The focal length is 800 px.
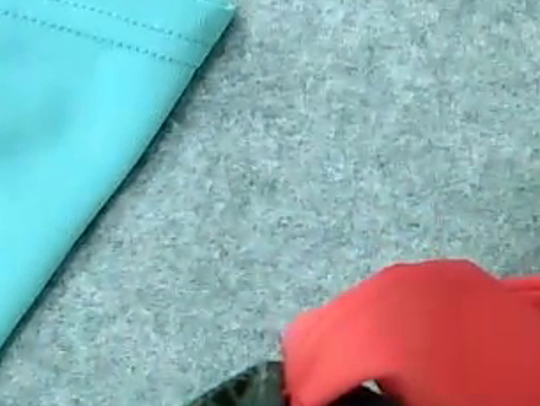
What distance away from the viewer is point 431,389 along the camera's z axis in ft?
0.41

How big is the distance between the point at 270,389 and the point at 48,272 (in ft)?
0.37

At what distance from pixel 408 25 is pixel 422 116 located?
2.6 cm

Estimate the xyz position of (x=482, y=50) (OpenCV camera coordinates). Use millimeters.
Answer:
(57, -41, 215)

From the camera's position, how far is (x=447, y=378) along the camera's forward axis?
0.13 metres

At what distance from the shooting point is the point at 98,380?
0.710 ft

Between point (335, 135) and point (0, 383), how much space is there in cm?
11.2

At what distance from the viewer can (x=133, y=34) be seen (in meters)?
0.22

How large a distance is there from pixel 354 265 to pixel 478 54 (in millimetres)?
66

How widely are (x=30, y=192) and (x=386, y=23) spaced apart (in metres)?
0.10

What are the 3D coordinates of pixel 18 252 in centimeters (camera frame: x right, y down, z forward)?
(-6.6, 1.3, 21.7)

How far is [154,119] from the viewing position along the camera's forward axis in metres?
0.22

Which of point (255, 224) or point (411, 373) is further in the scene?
point (255, 224)

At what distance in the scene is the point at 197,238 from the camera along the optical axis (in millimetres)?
219

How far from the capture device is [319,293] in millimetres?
211

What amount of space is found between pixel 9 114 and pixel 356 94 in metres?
0.09

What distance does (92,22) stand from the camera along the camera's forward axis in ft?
0.71

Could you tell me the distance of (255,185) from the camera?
219 mm

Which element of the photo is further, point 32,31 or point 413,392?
point 32,31

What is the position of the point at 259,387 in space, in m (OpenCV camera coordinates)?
(-0.002, 0.029, 0.124)

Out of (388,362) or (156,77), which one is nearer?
(388,362)
